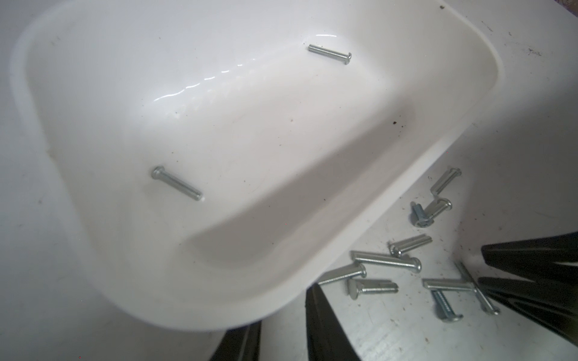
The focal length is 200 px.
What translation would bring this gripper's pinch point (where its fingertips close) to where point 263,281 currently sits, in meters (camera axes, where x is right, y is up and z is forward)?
(-0.013, -0.005, 0.020)

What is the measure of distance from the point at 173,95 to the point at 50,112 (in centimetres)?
7.7

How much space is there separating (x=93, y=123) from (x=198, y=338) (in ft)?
0.406

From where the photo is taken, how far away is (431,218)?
0.495 ft

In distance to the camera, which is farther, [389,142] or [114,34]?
[389,142]

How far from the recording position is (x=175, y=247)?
0.120 metres

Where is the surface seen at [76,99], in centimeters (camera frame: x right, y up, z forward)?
(-10.7, 3.7, 10.4)

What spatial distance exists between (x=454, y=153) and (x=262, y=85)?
0.598 feet

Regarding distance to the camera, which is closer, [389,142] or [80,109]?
[80,109]

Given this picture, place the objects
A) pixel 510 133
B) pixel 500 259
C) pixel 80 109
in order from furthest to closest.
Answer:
pixel 510 133
pixel 500 259
pixel 80 109

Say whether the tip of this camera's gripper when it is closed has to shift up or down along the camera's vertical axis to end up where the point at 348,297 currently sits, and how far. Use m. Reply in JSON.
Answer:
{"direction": "down", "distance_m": 0.019}

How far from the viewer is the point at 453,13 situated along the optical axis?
153 mm

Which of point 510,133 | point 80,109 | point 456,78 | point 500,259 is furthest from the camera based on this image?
point 510,133

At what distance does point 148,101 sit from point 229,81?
6.3 centimetres

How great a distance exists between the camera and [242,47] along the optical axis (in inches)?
6.81

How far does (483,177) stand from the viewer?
178mm

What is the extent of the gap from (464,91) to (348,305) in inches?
6.57

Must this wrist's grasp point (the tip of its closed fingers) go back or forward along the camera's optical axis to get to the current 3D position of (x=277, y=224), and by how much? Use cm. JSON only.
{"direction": "forward", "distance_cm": 3.9}

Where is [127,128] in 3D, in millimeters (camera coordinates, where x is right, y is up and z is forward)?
(-106, 30, 136)

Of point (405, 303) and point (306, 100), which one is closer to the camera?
point (405, 303)

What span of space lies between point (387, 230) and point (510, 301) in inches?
2.75

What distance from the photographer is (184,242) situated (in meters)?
0.122

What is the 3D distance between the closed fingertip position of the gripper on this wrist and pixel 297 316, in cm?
3.4

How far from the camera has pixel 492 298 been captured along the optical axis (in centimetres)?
12.4

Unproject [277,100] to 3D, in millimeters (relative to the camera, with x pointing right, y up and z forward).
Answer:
(-7, 61, 174)

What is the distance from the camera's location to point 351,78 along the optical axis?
0.198 meters

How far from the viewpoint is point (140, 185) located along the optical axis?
129mm
